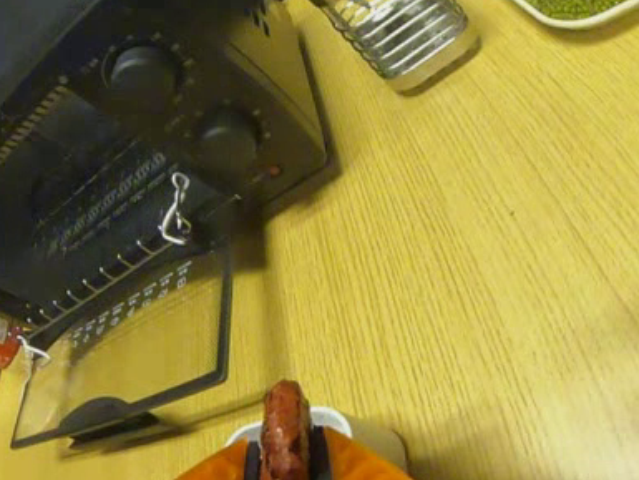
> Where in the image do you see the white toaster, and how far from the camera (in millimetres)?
I don't see any white toaster in this image.
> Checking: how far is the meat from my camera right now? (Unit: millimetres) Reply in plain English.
111mm.
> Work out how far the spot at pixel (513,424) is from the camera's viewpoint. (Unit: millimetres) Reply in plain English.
Maybe 190mm.
